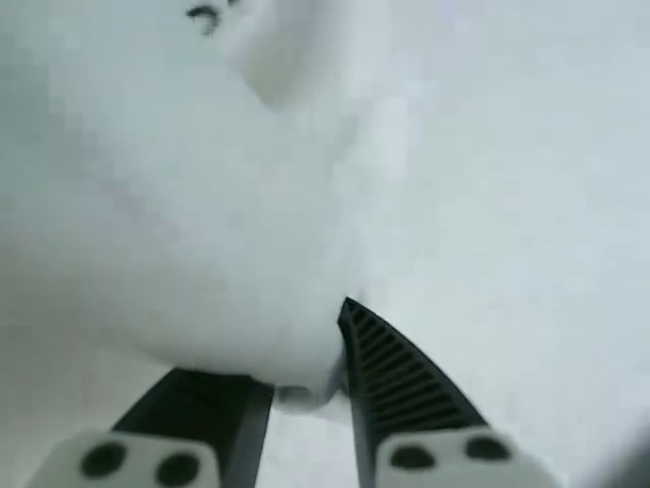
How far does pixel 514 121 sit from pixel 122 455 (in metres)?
0.124

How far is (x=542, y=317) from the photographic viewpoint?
14.1 cm

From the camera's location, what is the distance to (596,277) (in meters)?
0.139

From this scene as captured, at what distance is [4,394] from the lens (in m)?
0.143

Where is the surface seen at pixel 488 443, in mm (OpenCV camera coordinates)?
(26, 34, 78)

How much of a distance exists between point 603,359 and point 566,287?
0.029m

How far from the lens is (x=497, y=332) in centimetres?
14.2

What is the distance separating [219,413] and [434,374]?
0.045 metres

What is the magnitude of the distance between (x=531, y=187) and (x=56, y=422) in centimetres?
16.4

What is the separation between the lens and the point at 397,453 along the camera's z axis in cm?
7.6

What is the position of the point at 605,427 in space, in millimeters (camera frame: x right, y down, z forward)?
(90, 61, 152)

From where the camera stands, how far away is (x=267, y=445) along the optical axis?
14.9 centimetres

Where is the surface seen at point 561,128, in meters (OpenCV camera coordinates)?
(0.065, -0.033, 0.132)

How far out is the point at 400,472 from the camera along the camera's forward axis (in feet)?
0.240

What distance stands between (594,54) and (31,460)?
21.0cm

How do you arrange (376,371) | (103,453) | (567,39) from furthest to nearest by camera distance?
(567,39) → (376,371) → (103,453)

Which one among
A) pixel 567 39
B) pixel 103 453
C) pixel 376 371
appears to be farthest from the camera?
pixel 567 39

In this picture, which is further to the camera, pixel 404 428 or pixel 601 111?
pixel 601 111

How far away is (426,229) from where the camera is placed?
0.454 feet

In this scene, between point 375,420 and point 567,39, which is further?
point 567,39

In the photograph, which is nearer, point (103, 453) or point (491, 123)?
point (103, 453)

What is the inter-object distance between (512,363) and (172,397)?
4.07 inches

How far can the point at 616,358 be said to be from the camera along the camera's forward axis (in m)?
0.146
